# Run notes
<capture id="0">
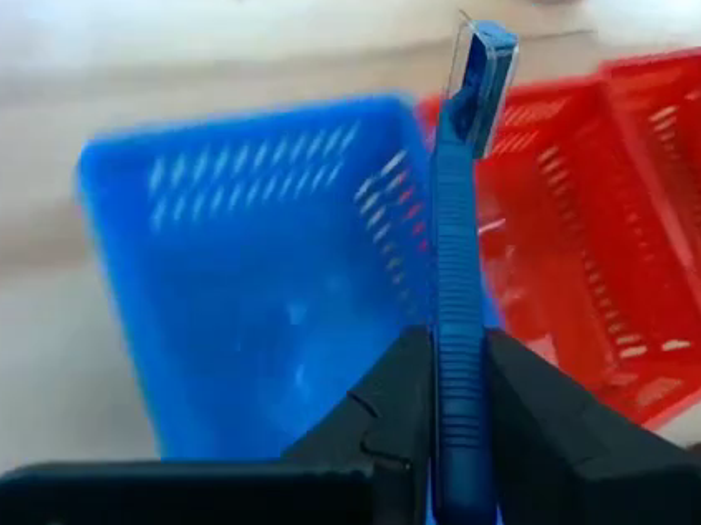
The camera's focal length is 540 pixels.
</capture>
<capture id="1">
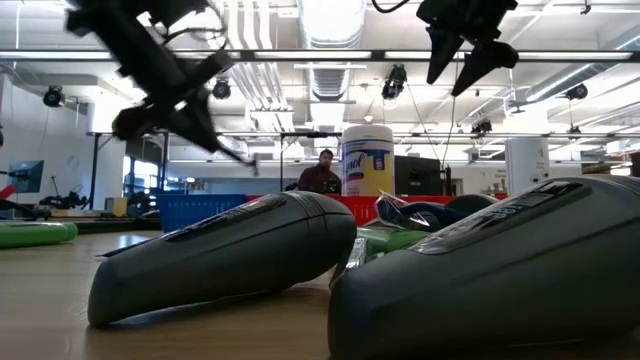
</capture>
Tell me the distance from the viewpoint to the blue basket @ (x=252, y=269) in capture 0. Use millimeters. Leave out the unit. 222
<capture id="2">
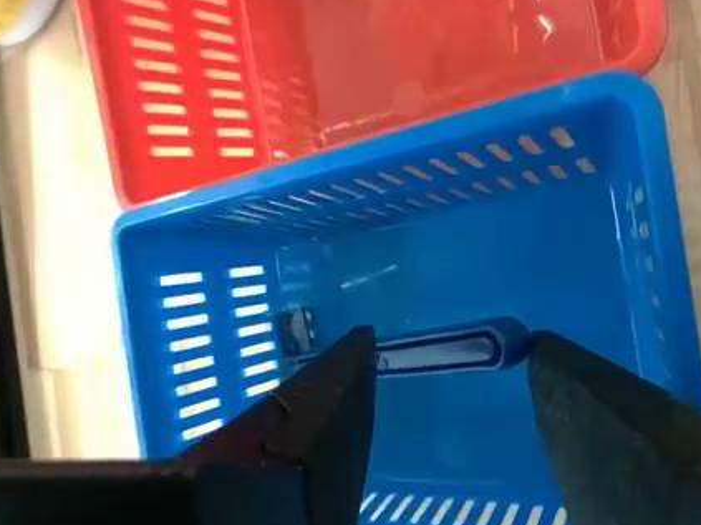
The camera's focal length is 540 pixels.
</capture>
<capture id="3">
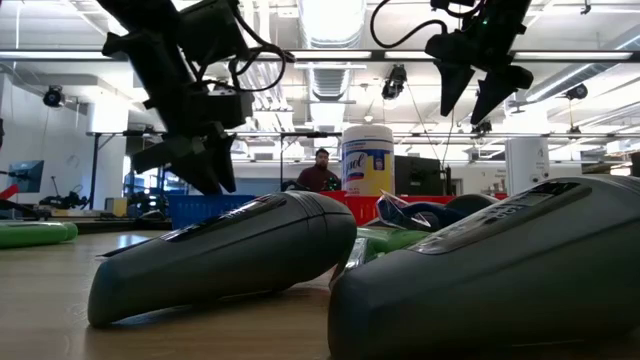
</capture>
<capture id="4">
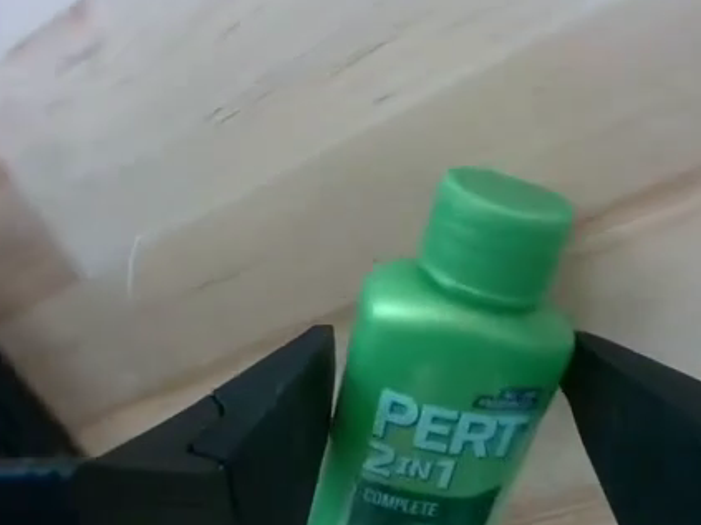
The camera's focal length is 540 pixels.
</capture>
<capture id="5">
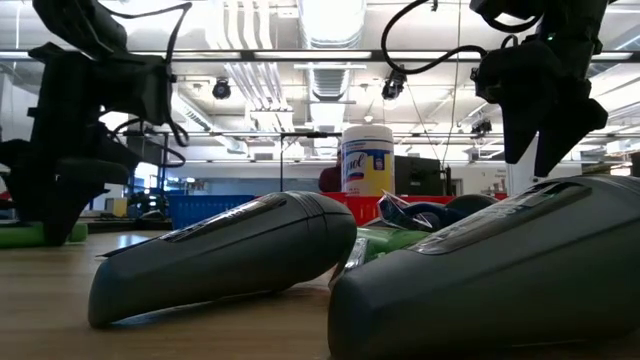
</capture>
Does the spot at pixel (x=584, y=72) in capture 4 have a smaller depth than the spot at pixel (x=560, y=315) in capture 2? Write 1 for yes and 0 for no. 1
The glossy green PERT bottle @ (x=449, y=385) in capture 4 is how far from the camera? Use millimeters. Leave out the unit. 81
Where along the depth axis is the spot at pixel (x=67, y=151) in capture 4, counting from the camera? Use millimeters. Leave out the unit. 109
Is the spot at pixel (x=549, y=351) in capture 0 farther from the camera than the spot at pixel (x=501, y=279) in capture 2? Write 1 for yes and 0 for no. 1
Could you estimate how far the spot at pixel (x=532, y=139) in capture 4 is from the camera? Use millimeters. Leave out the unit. 89
